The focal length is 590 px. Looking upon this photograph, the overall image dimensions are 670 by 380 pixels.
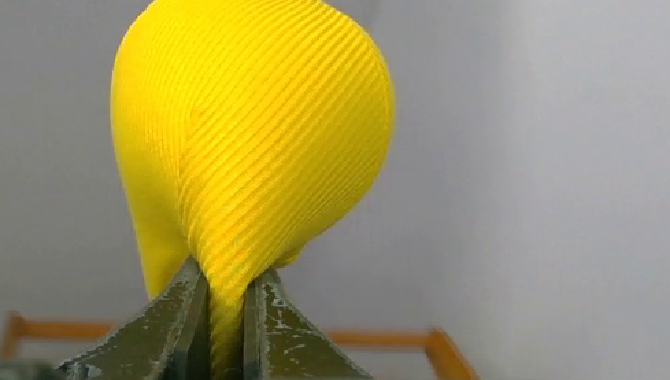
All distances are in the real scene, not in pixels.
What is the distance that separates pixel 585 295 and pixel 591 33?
30.6 cm

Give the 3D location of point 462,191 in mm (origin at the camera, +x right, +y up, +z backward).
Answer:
(172, -2, -844)

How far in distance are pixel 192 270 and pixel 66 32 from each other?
0.58m

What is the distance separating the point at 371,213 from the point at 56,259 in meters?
0.48

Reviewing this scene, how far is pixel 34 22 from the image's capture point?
0.58 meters

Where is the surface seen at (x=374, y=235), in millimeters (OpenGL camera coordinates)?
(60, -72, -960)

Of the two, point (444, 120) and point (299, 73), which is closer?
point (299, 73)

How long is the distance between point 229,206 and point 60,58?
588mm

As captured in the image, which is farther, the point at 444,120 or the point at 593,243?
the point at 444,120

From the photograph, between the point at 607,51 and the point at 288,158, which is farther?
the point at 607,51

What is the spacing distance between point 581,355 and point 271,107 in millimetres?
739

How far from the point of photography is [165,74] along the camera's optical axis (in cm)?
13.0

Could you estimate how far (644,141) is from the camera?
68.6 centimetres

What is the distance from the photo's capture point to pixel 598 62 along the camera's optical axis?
0.71 m

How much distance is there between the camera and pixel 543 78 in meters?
0.75

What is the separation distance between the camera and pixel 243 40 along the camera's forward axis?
127 mm

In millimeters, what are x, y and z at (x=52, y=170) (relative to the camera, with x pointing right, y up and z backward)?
(-334, 23, -663)

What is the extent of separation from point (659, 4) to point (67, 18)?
0.62 m

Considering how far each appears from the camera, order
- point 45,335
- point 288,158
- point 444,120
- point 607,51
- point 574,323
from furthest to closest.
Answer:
point 444,120 > point 574,323 > point 607,51 > point 45,335 > point 288,158

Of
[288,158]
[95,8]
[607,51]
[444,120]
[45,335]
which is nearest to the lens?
[288,158]

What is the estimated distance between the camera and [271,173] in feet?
0.40

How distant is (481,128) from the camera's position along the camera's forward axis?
0.81 meters

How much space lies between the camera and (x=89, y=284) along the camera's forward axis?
764mm
